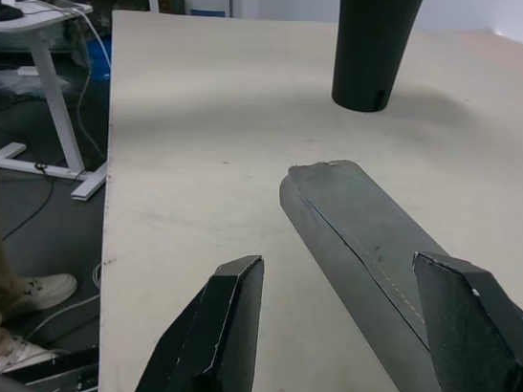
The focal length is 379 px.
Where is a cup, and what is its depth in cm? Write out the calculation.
Position in the image: (373, 50)
Opposite edges: (336, 50), (402, 56)
Apparent size = √((402 − 336)² + (56 − 50)²) = 66 px
Real size ≈ 6.2 cm
Distance = focal length × real size / apparent size = 379 × 6.2 / 66 = 35.6 cm
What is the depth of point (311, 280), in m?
0.193
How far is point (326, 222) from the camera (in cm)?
18.6
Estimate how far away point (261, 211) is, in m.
0.234
